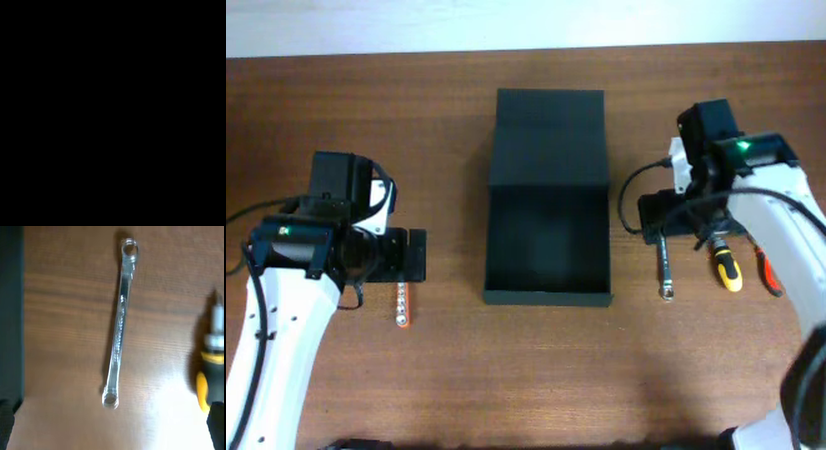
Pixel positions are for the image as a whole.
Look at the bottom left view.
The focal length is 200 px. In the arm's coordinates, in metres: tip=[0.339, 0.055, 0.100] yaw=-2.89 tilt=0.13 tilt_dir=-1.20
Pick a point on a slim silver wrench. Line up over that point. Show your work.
Slim silver wrench: pixel (119, 319)
Going straight down, the gripper lands at: (112, 338)
Error right in the picture ≈ 0.007 m
Error up in the picture ≈ 0.019 m
Picture right, in the arm's axes = (cos(yaw), sin(yaw)) = (cos(-2.89), sin(-2.89)) = (-0.969, -0.249)
Picture up, in the arm's axes = (-sin(yaw), cos(yaw)) = (0.249, -0.969)
Move = error right × picture right + error up × picture up = 0.007 × (-0.969, -0.249) + 0.019 × (0.249, -0.969) = (-0.002, -0.020) m
Goal = tip + move = (0.339, 0.055) + (-0.002, -0.020) = (0.337, 0.035) m
Distance to move = √((-0.002)² + (-0.020)²) = 0.02010 m
Already lined up (within 0.02 m)? 0.02010 ≥ 0.02, so no
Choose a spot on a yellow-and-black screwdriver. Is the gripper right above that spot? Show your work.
Yellow-and-black screwdriver: pixel (215, 372)
Going straight down, the gripper lands at: (112, 338)
Error right in the picture ≈ 0.095 m
Error up in the picture ≈ -0.024 m
Picture right, in the arm's axes = (cos(yaw), sin(yaw)) = (cos(-2.89), sin(-2.89)) = (-0.969, -0.249)
Picture up, in the arm's axes = (-sin(yaw), cos(yaw)) = (0.249, -0.969)
Move = error right × picture right + error up × picture up = 0.095 × (-0.969, -0.249) + (-0.024) × (0.249, -0.969) = (-0.098, 0.000) m
Goal = tip + move = (0.339, 0.055) + (-0.098, 0.000) = (0.241, 0.055) m
Distance to move = √((-0.098)² + 0.000²) = 0.098 m
Lined up (within 0.02 m)? 0.098 ≥ 0.02, so no
